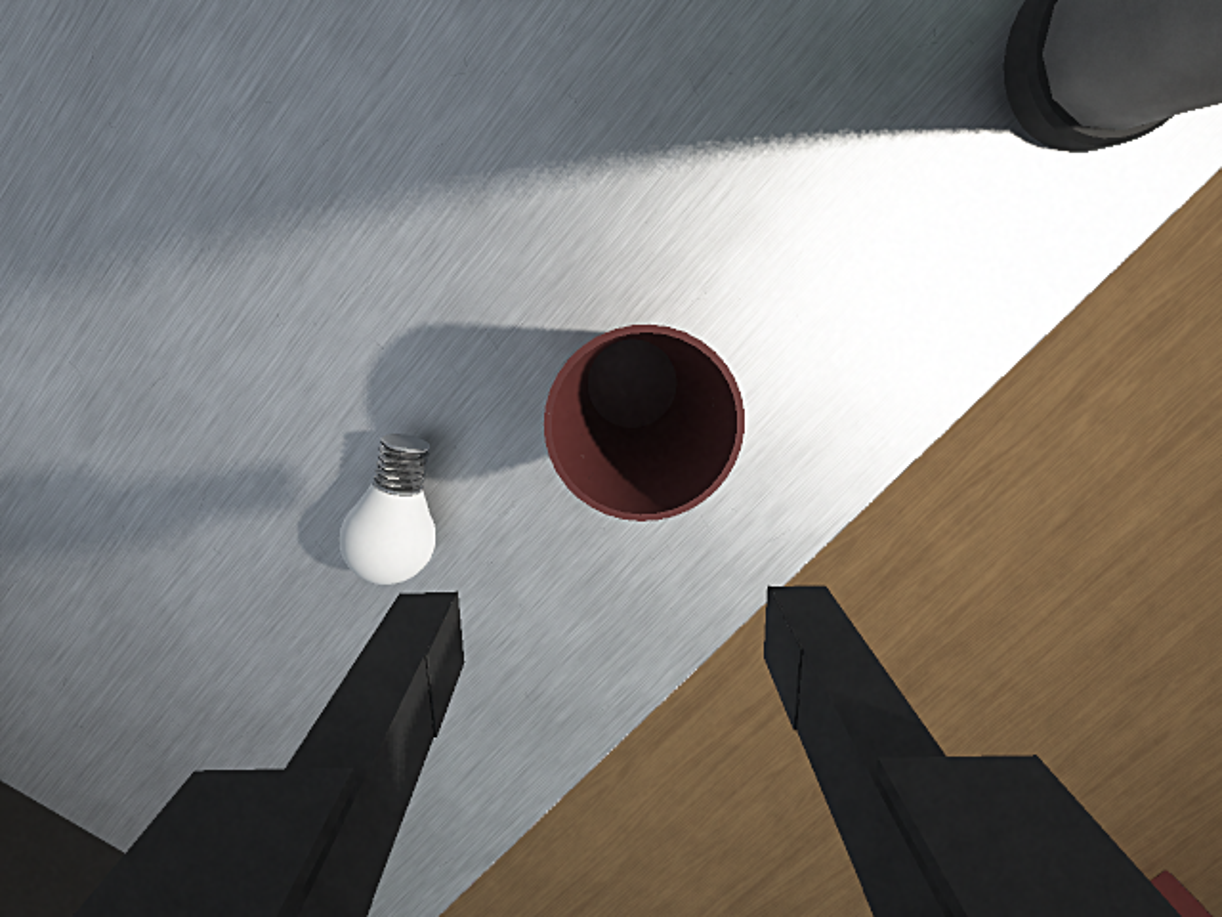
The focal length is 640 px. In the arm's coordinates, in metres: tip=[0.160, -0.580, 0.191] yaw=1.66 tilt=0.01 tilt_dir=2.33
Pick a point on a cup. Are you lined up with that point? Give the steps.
Cup: at (644, 423)
Where the gripper would land: (607, 436)
Offset right in the image ≈ 0.021 m
Offset up in the image ≈ 0.001 m
Image right, in the arm's axes = (cos(yaw), sin(yaw)) = (cos(1.66), sin(1.66)) = (-0.089, 0.996)
Image up, in the arm's axes = (-sin(yaw), cos(yaw)) = (-0.996, -0.089)
Move = offset right · image right + offset up · image up = 0.021 · (-0.089, 0.996) + 0.001 · (-0.996, -0.089) = (-0.003, 0.021) m
Goal = tip + move = (0.160, -0.580) + (-0.003, 0.021) = (0.157, -0.559) m
Distance to move = √((-0.003)² + 0.021²) = 0.021 m
Lined up (within 0.02 m)? 0.021 ≥ 0.02, so no
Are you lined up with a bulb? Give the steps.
Bulb: at (392, 516)
Where the gripper would land: (607, 436)
Offset right in the image ≈ -0.112 m
Offset up in the image ≈ -0.037 m
Image right, in the arm's axes = (cos(yaw), sin(yaw)) = (cos(1.66), sin(1.66)) = (-0.089, 0.996)
Image up, in the arm's axes = (-sin(yaw), cos(yaw)) = (-0.996, -0.089)
Move = offset right · image right + offset up · image up = -0.112 · (-0.089, 0.996) + (-0.037) · (-0.996, -0.089) = (0.047, -0.108) m
Goal = tip + move = (0.160, -0.580) + (0.047, -0.108) = (0.207, -0.688) m
Distance to move = √(0.047² + (-0.108)²) = 0.118 m
Lined up (within 0.02 m)? 0.118 ≥ 0.02, so no
